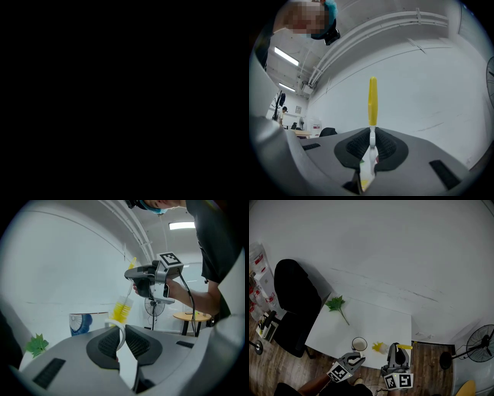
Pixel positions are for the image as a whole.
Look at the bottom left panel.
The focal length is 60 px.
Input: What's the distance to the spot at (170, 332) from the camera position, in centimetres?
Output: 133.9 centimetres
